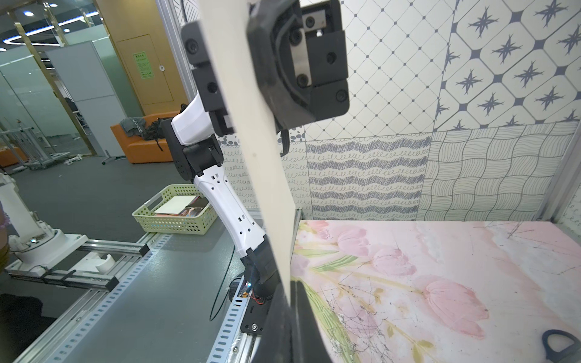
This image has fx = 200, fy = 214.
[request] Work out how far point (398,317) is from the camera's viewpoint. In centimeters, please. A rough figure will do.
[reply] 43 centimeters
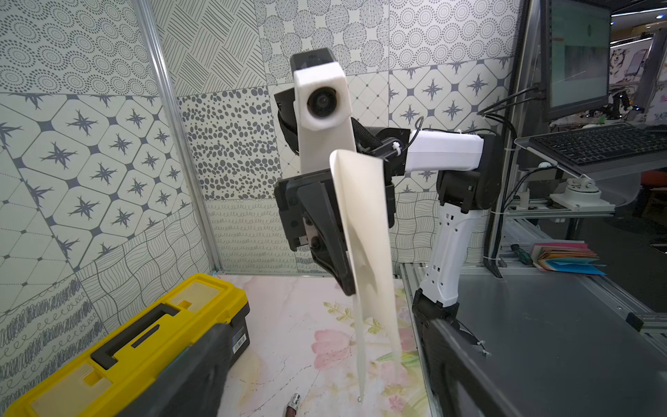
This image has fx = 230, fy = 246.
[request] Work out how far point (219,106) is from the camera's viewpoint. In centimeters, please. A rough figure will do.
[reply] 76 centimeters
